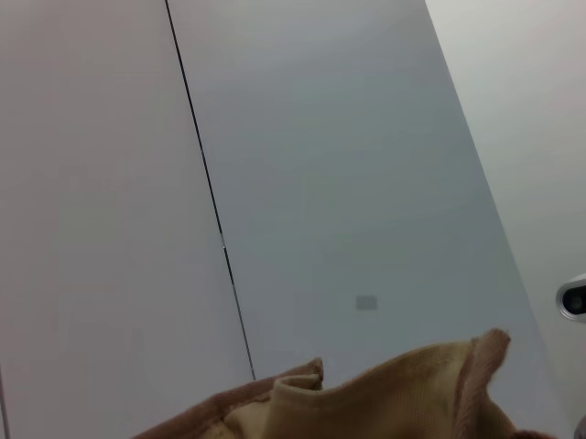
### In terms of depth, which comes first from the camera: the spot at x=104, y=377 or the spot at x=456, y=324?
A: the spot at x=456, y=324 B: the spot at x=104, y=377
B

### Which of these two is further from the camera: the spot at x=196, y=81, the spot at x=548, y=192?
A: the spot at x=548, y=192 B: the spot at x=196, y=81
A

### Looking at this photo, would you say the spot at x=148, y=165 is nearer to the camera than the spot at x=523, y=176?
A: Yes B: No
A

